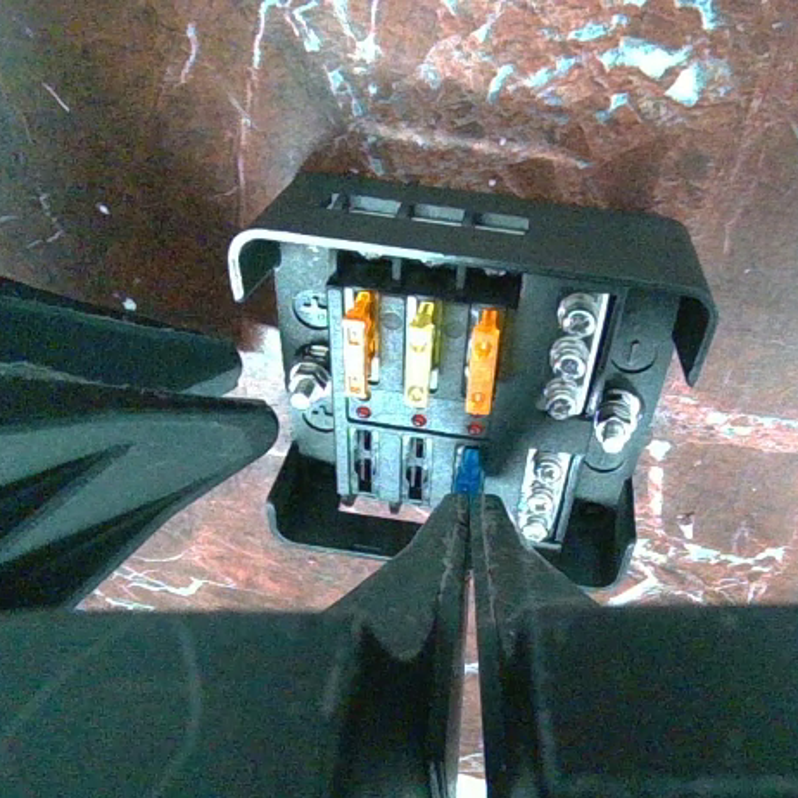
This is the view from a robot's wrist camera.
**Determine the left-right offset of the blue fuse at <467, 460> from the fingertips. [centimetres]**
0.4 cm right

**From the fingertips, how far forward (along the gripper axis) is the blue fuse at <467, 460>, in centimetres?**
0.9 cm

